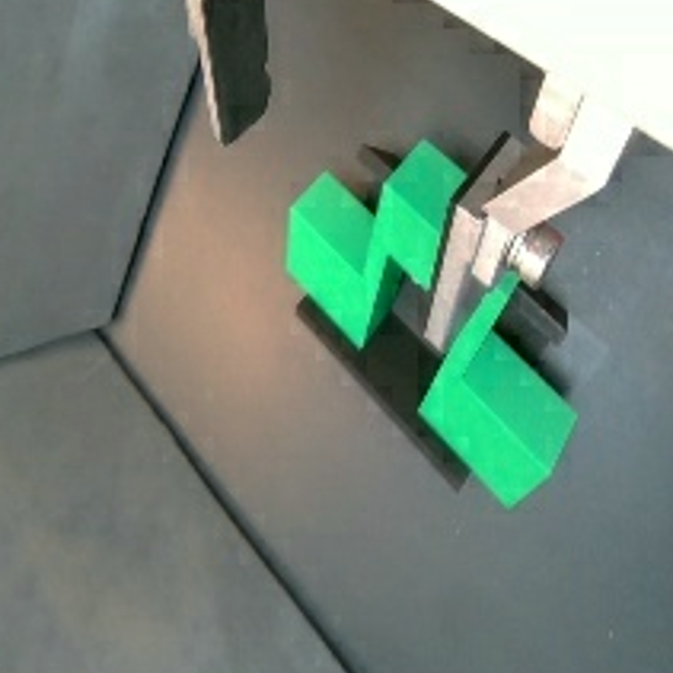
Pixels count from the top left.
(1) If I'm looking through this camera, how far away is the spot at pixel (454, 368)?
A) 24.0 centimetres
B) 13.1 centimetres
C) 7.1 centimetres
Solution: A
(2) Identify whichever of the spot at pixel (413, 381) and the spot at pixel (94, 295) lies farther from the camera.
A) the spot at pixel (94, 295)
B) the spot at pixel (413, 381)
Solution: A
(3) How far into the scene is the spot at pixel (486, 119), counting from the camera?
A) 14.8 centimetres
B) 7.9 centimetres
C) 27.6 centimetres
D) 4.3 centimetres
Solution: C
(4) Which is farther away in this picture, the spot at pixel (314, 43) or the spot at pixel (135, 161)?
A) the spot at pixel (135, 161)
B) the spot at pixel (314, 43)
Solution: A
(5) How far away does the spot at pixel (374, 591) sit from the point where this was shot?
A) 20.6 centimetres
B) 34.5 centimetres
Solution: B
(6) how far away is the spot at pixel (374, 591) from the spot at pixel (413, 381)
A) 12.5 centimetres
B) 7.4 centimetres
Solution: A
